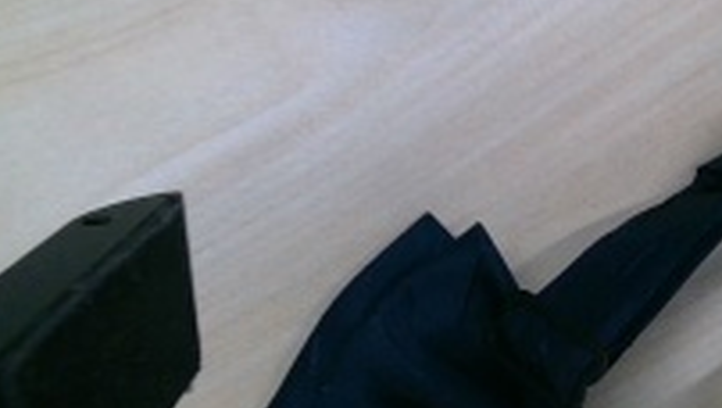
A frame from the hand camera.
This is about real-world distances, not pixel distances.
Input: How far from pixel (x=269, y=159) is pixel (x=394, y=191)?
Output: approximately 0.027 m
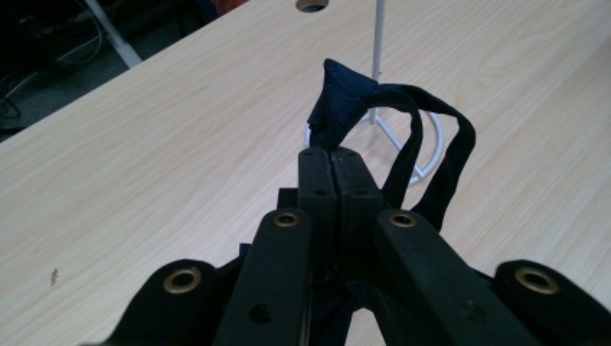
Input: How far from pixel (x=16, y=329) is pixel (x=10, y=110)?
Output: approximately 1.508 m
